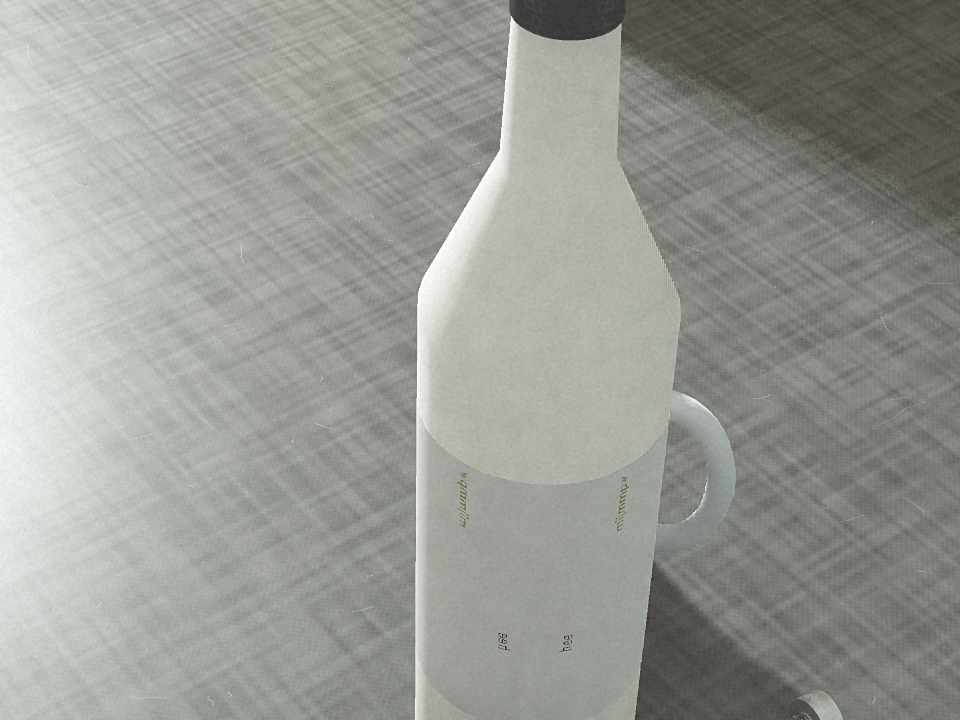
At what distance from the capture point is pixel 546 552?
61.3cm

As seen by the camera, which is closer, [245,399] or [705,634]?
[705,634]

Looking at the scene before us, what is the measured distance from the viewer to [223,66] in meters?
1.023

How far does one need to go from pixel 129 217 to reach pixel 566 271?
1.353 ft

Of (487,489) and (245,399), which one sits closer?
(487,489)

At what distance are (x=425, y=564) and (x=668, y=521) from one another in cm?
17.1

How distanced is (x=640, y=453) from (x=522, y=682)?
0.311 feet

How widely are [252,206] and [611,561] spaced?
368 millimetres

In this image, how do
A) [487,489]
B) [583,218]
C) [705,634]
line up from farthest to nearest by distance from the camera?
[705,634] → [487,489] → [583,218]

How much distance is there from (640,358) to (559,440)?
3.3cm

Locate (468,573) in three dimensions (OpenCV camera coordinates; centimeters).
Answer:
(-0.3, 6.5, 62.8)

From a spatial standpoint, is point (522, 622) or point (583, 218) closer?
point (583, 218)

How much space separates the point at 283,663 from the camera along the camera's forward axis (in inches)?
29.00

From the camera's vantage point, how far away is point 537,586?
2.042ft

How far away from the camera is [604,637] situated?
0.647 metres

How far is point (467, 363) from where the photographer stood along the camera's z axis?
57.6 cm

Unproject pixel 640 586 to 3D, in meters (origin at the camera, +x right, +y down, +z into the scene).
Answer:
(0.050, 0.071, 0.649)

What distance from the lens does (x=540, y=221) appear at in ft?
1.825

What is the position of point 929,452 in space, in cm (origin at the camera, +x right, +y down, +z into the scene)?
(17.9, 3.7, 82.7)

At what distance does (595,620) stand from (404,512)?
17.0 cm

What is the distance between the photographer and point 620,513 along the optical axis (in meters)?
0.613

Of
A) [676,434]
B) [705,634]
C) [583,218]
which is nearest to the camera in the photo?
[583,218]

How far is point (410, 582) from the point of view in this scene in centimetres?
76.7
